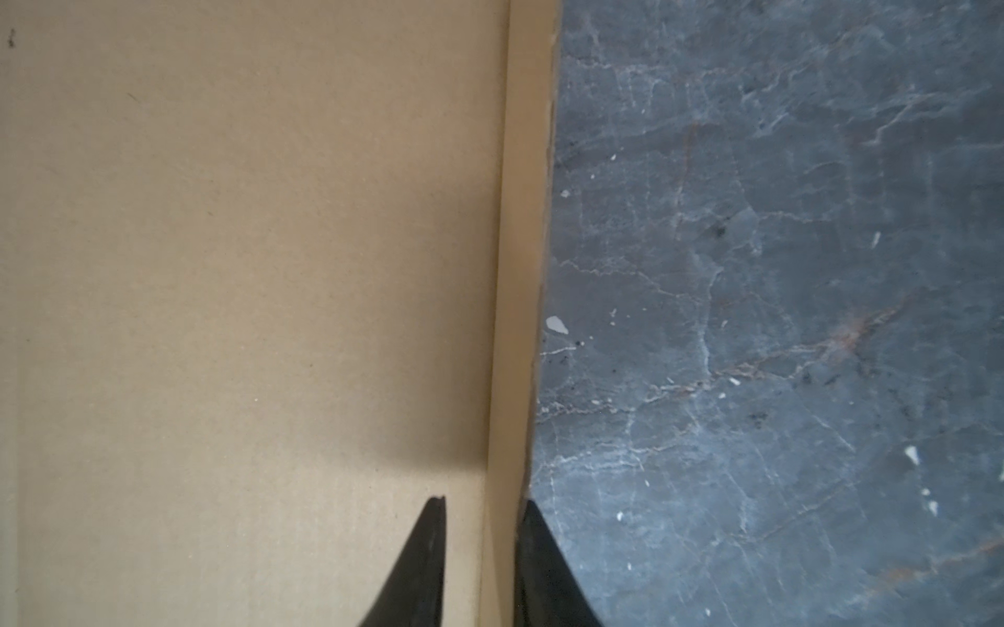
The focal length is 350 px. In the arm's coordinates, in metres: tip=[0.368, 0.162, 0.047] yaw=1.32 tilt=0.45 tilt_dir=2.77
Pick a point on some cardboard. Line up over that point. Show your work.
Cardboard: pixel (259, 242)
Going straight down, the gripper lands at: (470, 460)
Gap right in the image ≈ -0.070 m
Gap up in the image ≈ 0.072 m
Image right, in the arm's axes = (cos(yaw), sin(yaw)) = (cos(1.32), sin(1.32)) = (0.248, 0.969)
Image up, in the arm's axes = (-sin(yaw), cos(yaw)) = (-0.969, 0.248)
Move = gap right · image right + gap up · image up = -0.070 · (0.248, 0.969) + 0.072 · (-0.969, 0.248) = (-0.087, -0.050) m
Target = tip + move = (0.368, 0.162) + (-0.087, -0.050) = (0.281, 0.112) m
Distance to move = √((-0.087)² + (-0.050)²) = 0.100 m
Lined up already (within 0.02 m)? 0.100 ≥ 0.02, so no
